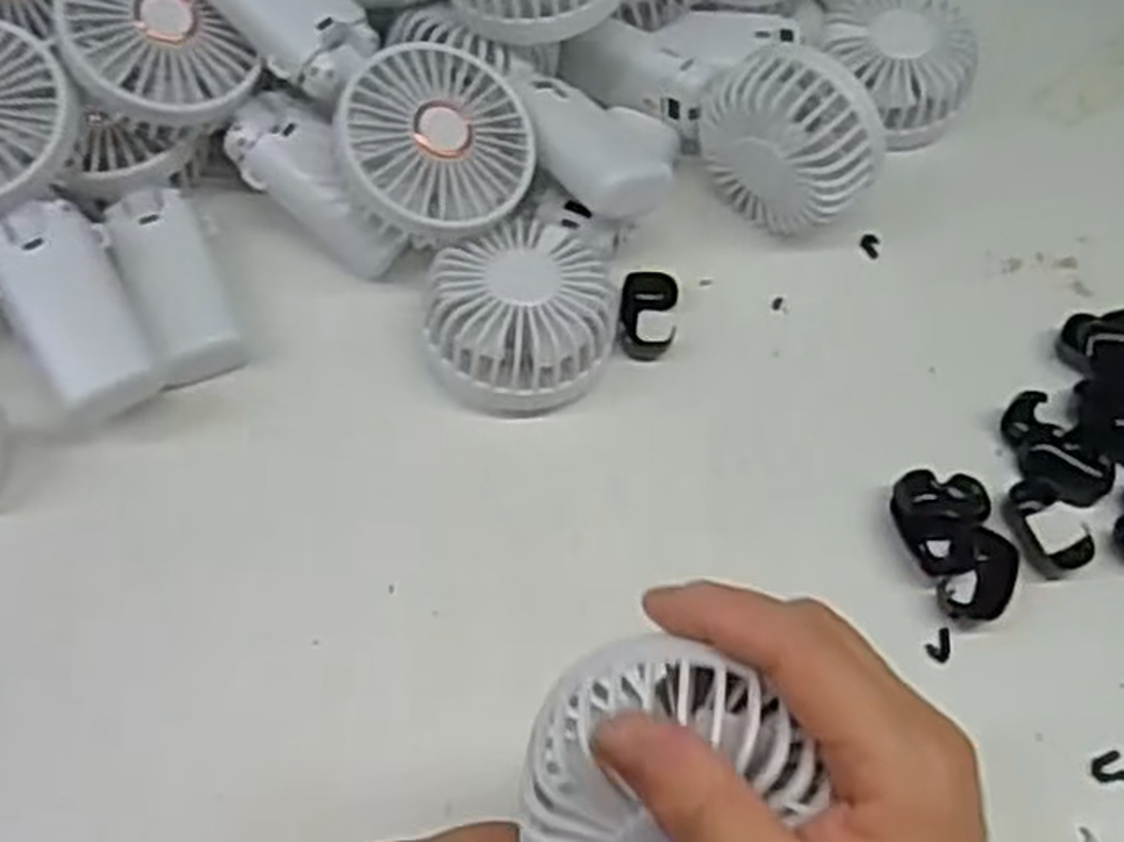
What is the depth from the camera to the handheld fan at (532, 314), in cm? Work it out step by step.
Opposite edges: (520, 216), (520, 414)
Real span across the view ≈ 8.9 cm
Span in pixels = 414 - 216 = 198 px
Focal length ≈ 1100 px
Depth = focal length * real span / span in pixels = 1100 * 8.9 / 198 = 49.4 cm
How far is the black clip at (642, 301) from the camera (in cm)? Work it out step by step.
Opposite edges: (651, 271), (644, 361)
Real span across the view ≈ 4.3 cm
Span in pixels = sqrt((651 - 644)^2 + (361 - 271)^2) = 90 px
Depth = focal length * real span / span in pixels = 1100 * 4.3 / 90 = 52.6 cm
